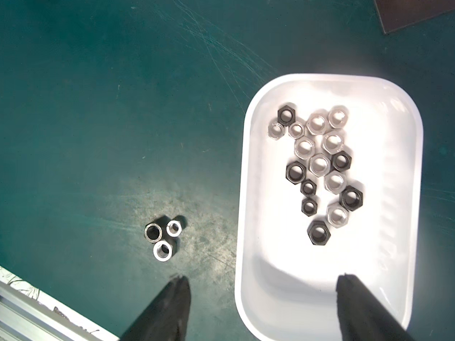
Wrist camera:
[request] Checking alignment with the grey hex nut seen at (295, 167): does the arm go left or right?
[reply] The answer is right.
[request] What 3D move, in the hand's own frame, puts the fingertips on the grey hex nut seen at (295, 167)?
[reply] It's 44mm to the right, 46mm down and 195mm forward in the gripper's frame.
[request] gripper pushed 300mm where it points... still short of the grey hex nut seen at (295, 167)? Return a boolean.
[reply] False
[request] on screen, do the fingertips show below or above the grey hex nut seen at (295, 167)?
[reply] The fingertips appear below the grey hex nut seen at (295, 167) in the photo.
